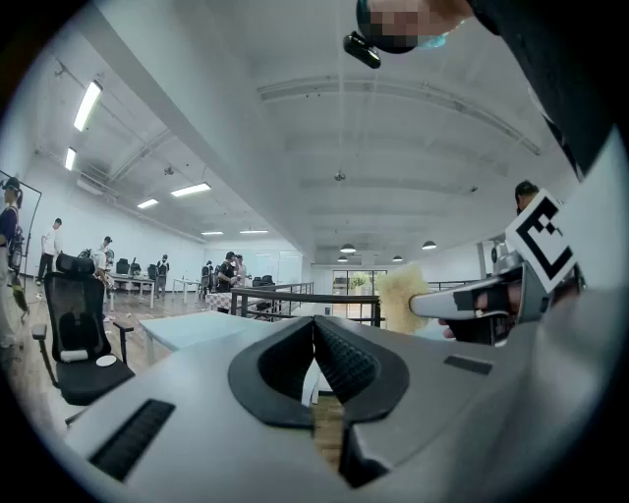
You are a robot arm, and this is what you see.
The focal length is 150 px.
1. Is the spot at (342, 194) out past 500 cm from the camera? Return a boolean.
False
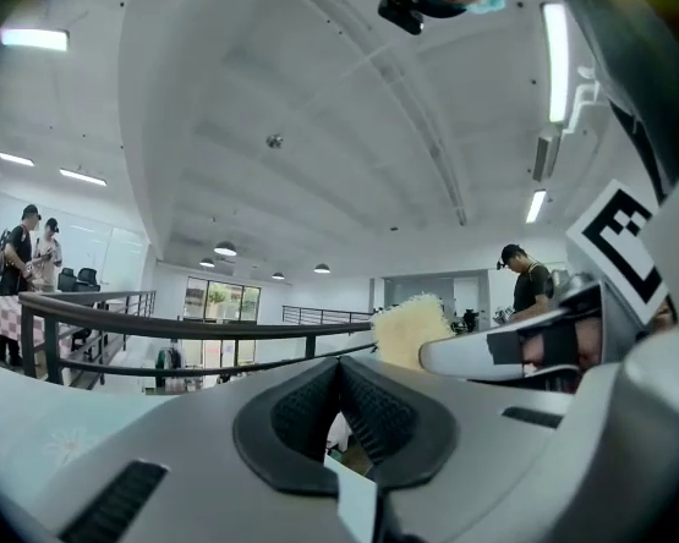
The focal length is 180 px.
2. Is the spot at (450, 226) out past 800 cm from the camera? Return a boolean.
False
